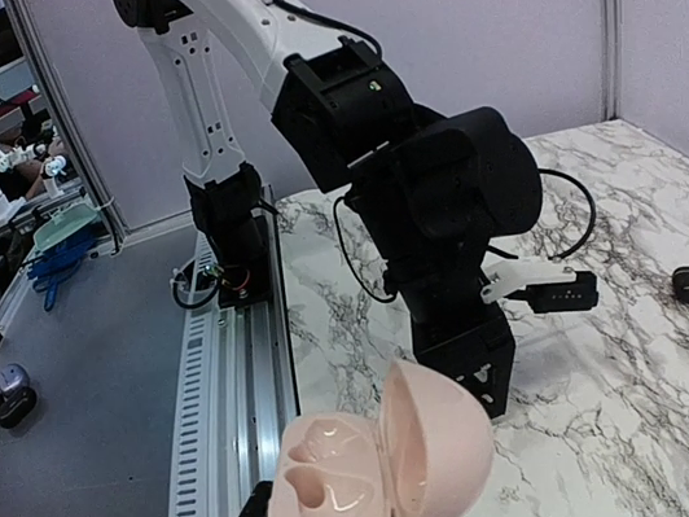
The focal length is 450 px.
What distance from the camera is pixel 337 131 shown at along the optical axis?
0.259 metres

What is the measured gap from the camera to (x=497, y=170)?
224 millimetres

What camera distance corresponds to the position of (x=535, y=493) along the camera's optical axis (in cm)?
28.2

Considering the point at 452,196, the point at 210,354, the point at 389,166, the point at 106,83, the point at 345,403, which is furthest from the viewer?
the point at 106,83

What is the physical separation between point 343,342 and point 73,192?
97.9 centimetres

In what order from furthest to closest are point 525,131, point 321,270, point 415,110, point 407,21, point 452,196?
point 525,131, point 407,21, point 321,270, point 415,110, point 452,196

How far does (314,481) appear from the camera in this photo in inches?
2.93

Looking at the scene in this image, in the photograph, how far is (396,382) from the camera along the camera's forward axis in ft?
0.276

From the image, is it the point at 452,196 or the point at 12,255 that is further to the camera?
the point at 12,255

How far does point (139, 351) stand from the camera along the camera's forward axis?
501mm

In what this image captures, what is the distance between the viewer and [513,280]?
0.984ft

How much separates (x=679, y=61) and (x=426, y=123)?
65.4 centimetres

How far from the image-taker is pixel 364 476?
0.073m

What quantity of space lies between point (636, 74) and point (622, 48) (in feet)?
0.207

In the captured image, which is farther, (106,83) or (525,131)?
(525,131)

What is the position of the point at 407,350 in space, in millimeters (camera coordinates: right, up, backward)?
(61, -89, -424)

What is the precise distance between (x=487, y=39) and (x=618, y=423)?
661mm

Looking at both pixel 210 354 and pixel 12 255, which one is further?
pixel 12 255

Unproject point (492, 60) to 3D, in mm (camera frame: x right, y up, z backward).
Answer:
(272, 360, -729)

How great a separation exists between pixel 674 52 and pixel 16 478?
45.27 inches

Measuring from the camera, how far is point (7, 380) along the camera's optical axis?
0.462 metres

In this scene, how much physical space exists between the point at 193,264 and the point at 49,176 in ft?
2.359

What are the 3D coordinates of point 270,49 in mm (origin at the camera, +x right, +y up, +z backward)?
(-47, 135, -265)
